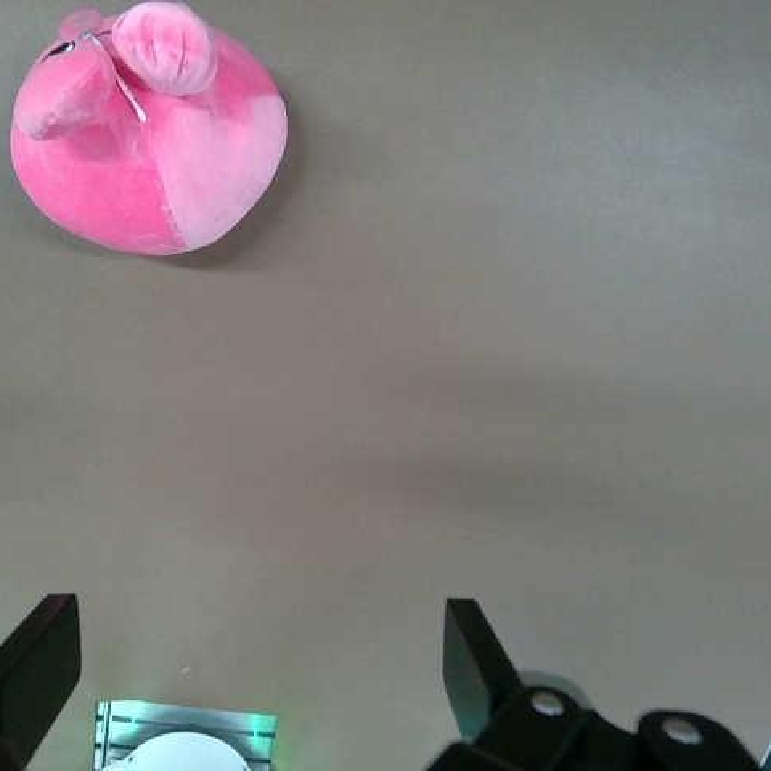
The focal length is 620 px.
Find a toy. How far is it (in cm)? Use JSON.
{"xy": [150, 137], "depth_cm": 36.5}
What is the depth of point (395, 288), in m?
0.544
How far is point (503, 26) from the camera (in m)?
0.485
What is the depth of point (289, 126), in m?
0.501
